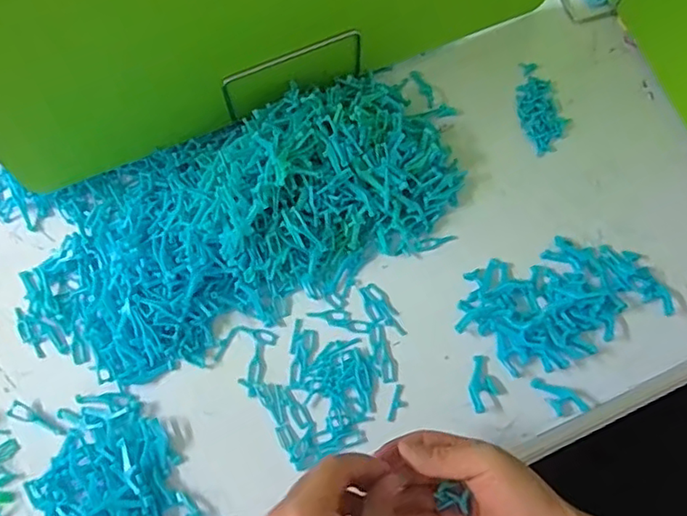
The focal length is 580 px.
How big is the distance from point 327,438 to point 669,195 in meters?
0.414

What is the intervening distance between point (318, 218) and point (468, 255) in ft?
0.501

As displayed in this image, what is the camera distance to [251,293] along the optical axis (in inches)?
21.63

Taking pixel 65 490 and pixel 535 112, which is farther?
pixel 535 112

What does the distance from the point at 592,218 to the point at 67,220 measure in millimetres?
529

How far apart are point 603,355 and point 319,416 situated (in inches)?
10.49

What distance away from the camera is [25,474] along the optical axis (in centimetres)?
50.2

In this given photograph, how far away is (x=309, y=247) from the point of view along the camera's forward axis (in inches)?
21.77

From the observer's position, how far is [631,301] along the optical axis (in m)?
0.549

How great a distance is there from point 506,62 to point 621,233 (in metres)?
0.231

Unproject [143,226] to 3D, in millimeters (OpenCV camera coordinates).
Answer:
(-193, -30, 561)

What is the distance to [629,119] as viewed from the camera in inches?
24.50

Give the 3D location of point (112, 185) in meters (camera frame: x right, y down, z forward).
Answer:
(-0.238, -0.075, 0.600)

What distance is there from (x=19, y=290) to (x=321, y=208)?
302 mm

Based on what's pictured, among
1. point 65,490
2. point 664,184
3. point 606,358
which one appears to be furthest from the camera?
point 664,184

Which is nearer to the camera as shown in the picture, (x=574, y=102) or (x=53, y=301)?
(x=53, y=301)

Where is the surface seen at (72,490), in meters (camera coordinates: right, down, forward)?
(-0.226, 0.193, 0.484)

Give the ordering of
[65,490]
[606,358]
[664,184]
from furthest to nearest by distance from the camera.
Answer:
[664,184] > [606,358] > [65,490]

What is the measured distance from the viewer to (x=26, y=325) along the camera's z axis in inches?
21.62

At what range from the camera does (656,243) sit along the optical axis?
1.874ft

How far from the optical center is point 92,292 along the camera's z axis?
1.814 ft

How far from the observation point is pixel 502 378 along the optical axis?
0.528m

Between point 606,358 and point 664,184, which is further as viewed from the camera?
point 664,184
